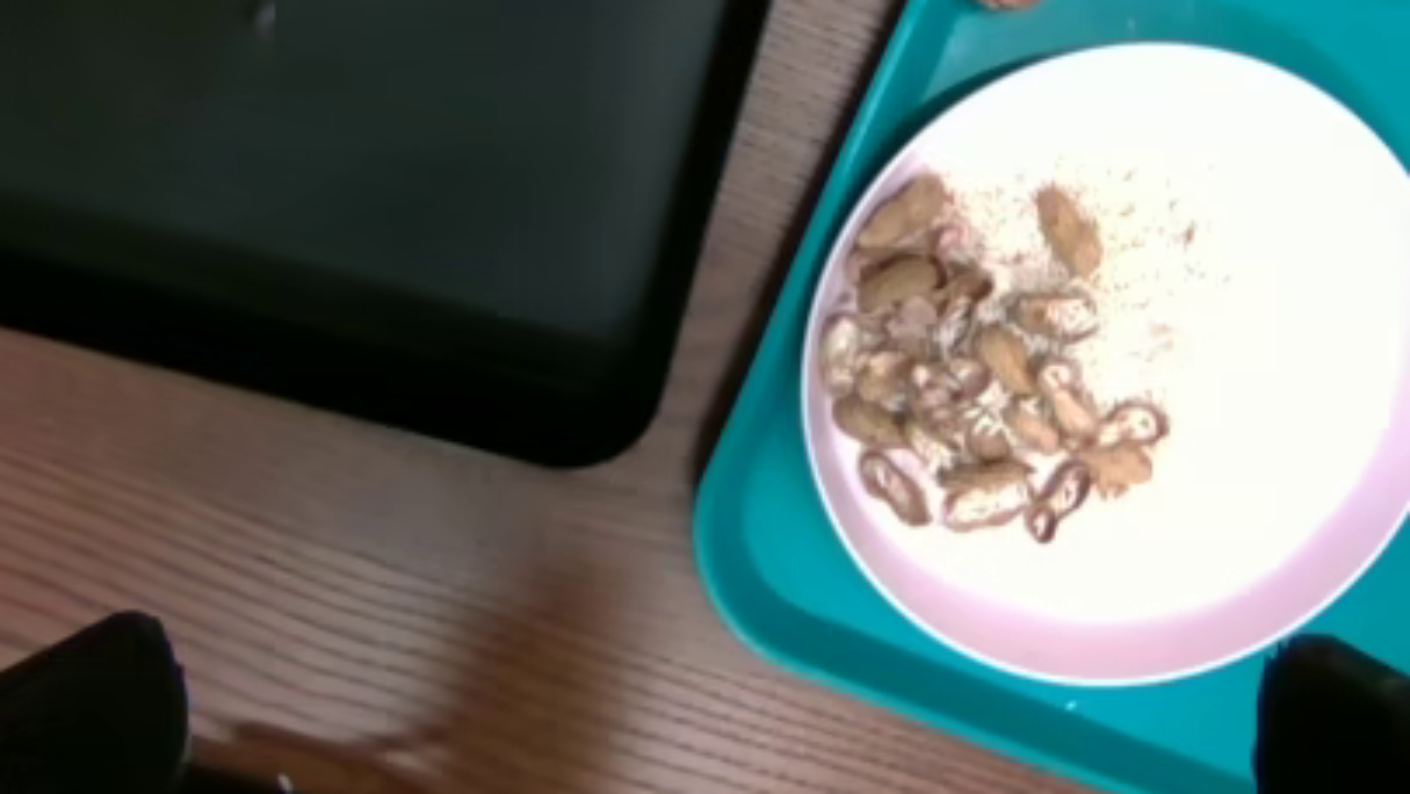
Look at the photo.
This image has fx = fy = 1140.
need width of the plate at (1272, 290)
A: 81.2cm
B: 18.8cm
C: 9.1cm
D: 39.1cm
B

